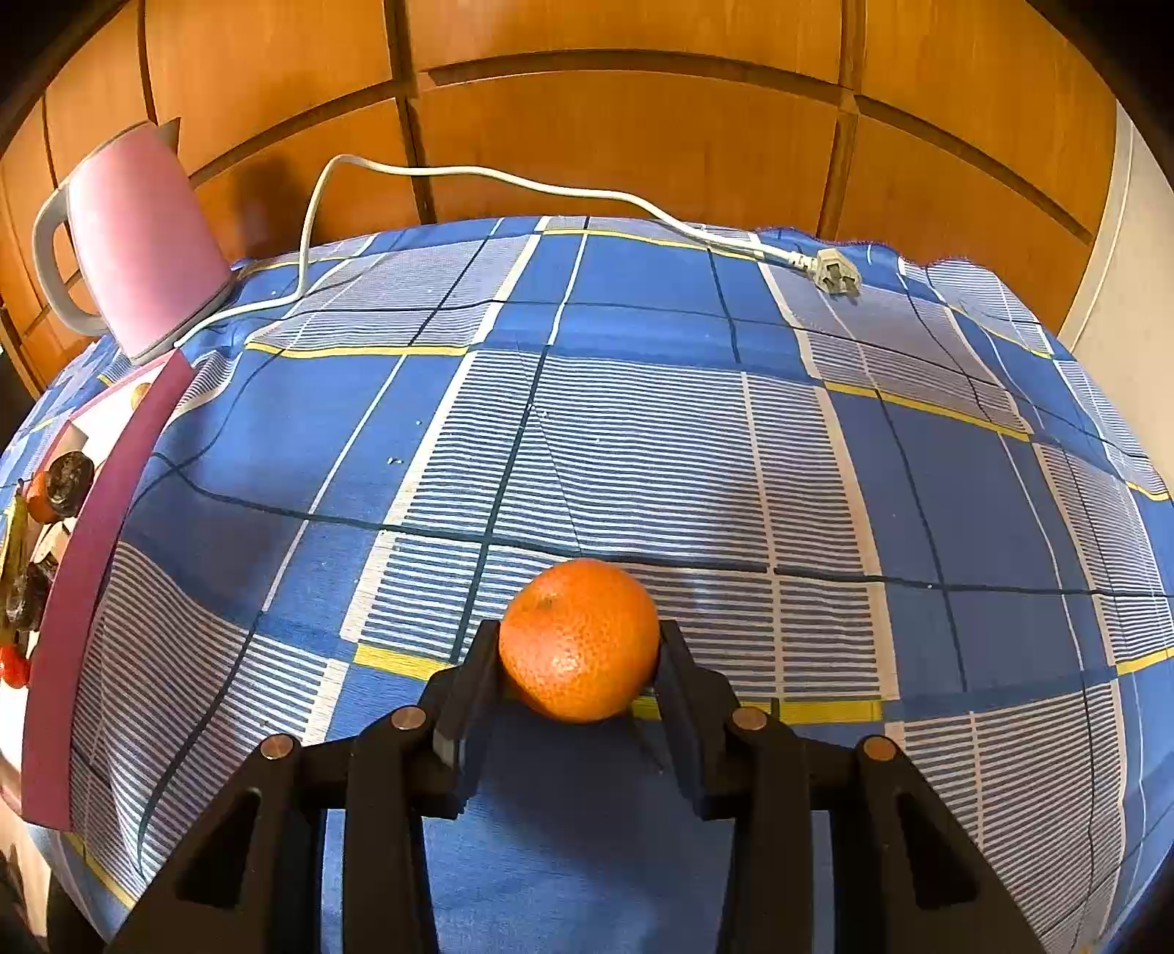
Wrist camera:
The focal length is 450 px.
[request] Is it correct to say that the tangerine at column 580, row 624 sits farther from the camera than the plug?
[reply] No.
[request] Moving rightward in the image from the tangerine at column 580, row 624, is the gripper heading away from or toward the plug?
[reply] Toward.
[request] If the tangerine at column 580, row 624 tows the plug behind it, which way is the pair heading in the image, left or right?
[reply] Left.
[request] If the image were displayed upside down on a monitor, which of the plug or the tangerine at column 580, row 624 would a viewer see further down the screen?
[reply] The plug.
